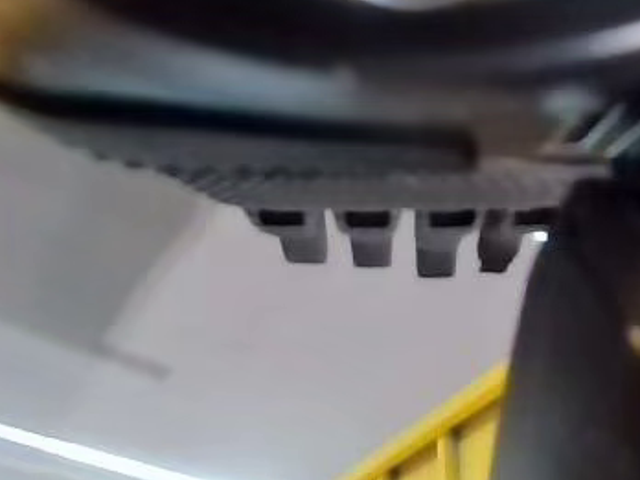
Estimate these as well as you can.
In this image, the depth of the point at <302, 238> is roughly 0.11 meters.
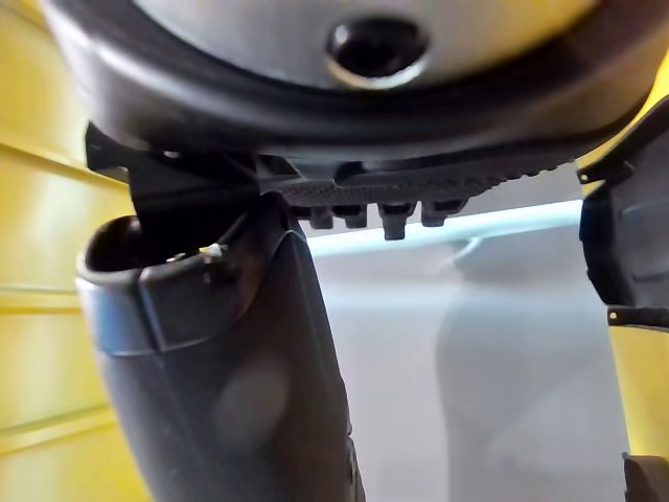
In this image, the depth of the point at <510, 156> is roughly 0.07 meters.
